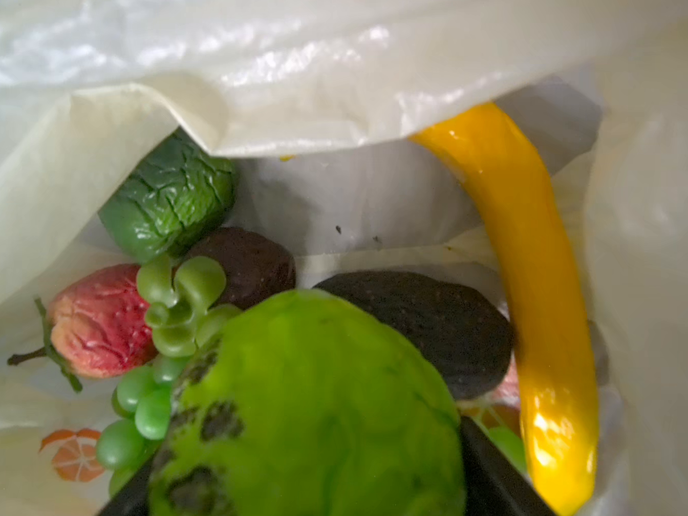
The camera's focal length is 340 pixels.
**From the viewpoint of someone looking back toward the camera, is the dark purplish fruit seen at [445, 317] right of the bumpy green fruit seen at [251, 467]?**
no

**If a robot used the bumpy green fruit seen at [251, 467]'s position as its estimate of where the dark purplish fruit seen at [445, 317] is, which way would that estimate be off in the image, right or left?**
left

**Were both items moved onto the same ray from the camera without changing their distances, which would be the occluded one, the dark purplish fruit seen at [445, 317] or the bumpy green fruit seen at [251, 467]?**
the dark purplish fruit

